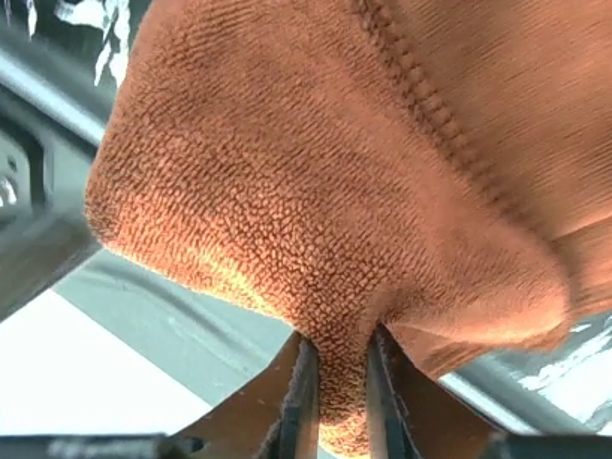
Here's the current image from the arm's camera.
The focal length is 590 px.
estimated 3D distance, the spot at pixel (214, 449) to the spot at pixel (80, 393) (inches) = 17
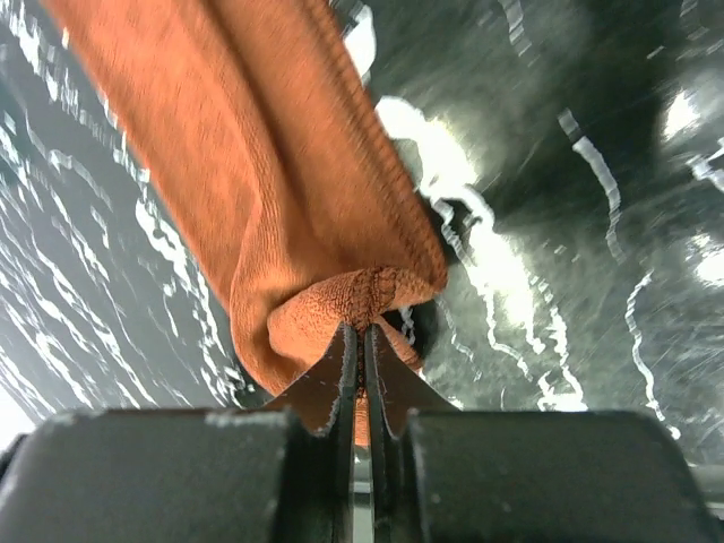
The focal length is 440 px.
estimated 3D distance, the spot at pixel (229, 213) to the spot at pixel (433, 337) (inches) = 4
